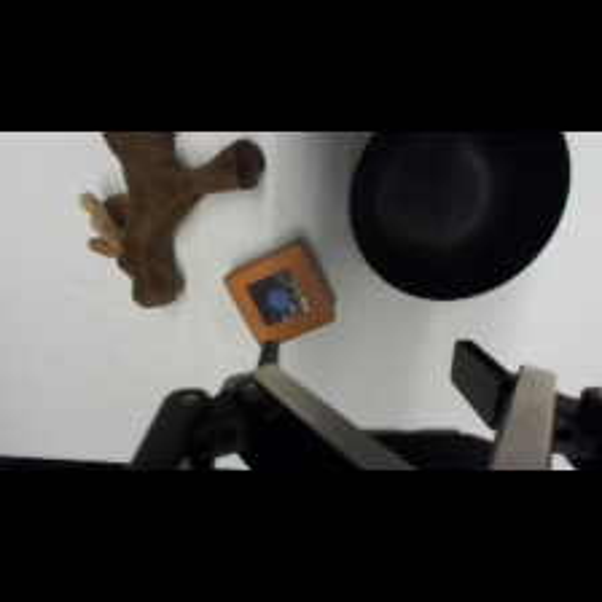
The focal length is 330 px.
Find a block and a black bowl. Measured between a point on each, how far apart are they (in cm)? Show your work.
Block: pixel (278, 296), depth: about 33.9 cm
Black bowl: pixel (460, 208), depth: about 33.4 cm
Offset across the image: about 20.9 cm
Depth offset = 33.9 - 33.4 = 0.5 cm
Total distance = sqrt(offset across the image^2 + depth offset^2) = sqrt(20.9^2 + 0.5^2) = 20.9 cm
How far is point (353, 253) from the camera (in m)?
0.356
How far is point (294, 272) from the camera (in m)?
0.330
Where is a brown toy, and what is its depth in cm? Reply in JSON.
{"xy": [159, 208], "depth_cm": 30.1}
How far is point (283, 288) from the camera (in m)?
0.336
